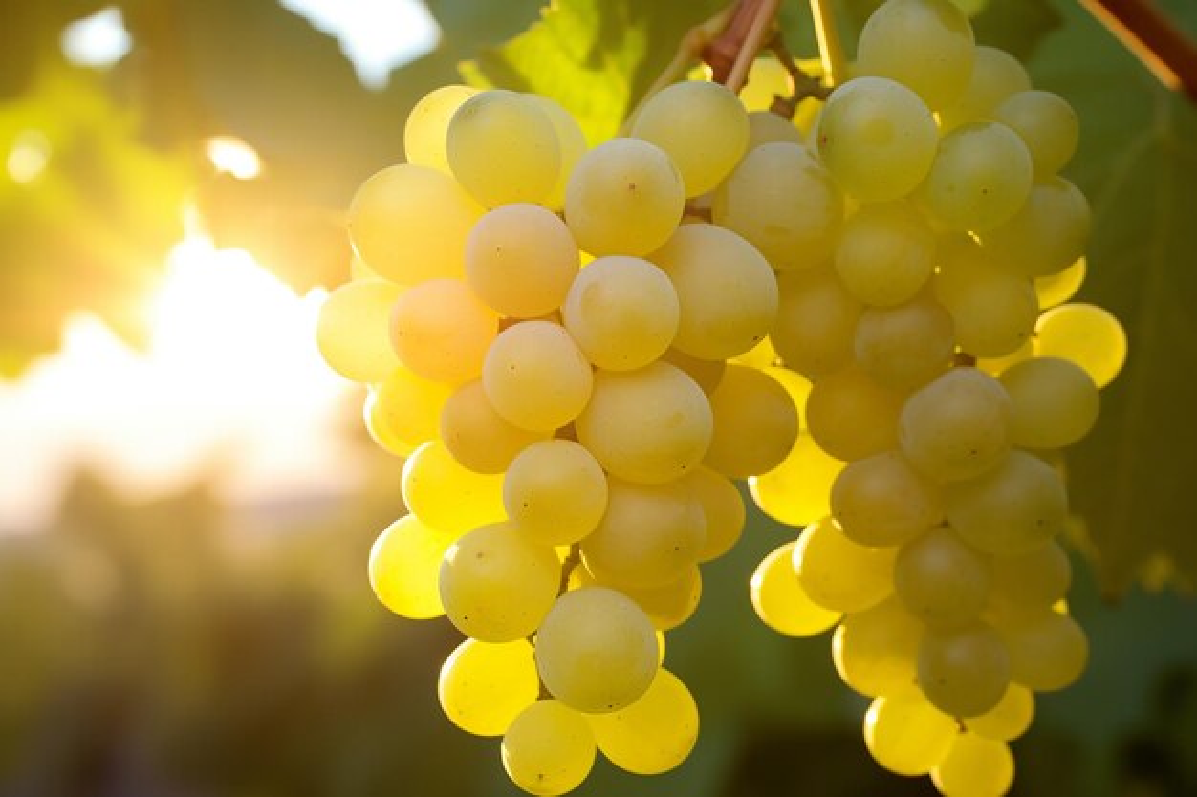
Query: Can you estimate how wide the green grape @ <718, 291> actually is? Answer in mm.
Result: about 19 mm
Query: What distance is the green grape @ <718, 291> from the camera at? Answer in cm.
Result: about 30.7 cm
